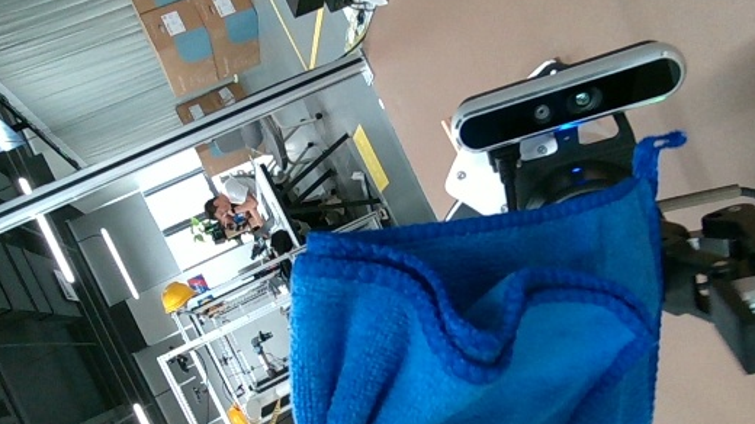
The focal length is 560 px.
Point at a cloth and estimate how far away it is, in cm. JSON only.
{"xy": [481, 371], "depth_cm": 14.1}
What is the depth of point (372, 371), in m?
0.15
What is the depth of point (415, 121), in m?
1.17
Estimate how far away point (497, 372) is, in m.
0.14
